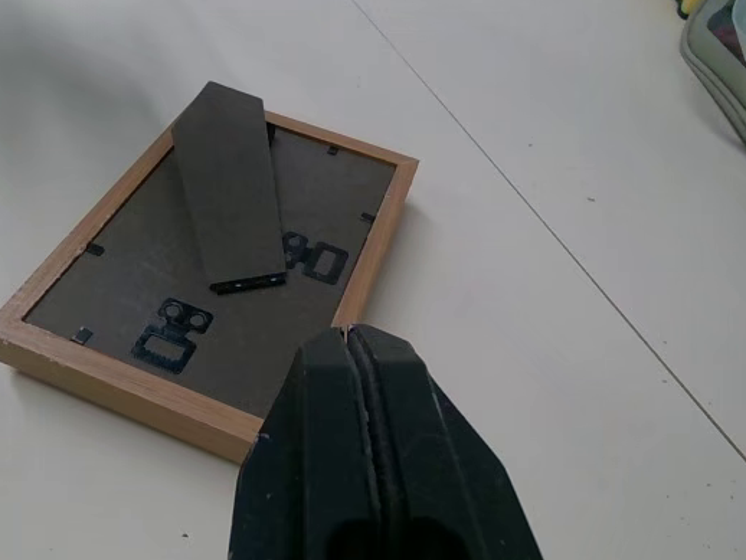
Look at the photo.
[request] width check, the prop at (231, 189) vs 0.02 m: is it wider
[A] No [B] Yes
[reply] B
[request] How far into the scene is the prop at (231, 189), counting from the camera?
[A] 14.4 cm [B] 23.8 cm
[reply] B
